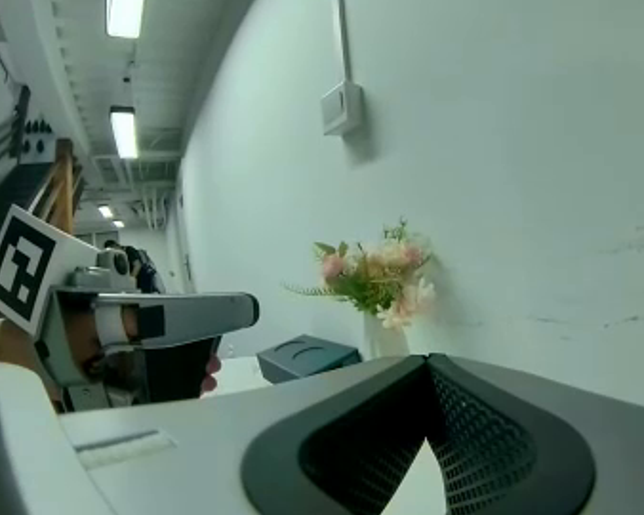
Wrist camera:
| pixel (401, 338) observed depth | 17 in |
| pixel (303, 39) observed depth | 27 in |
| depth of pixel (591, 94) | 7 in |
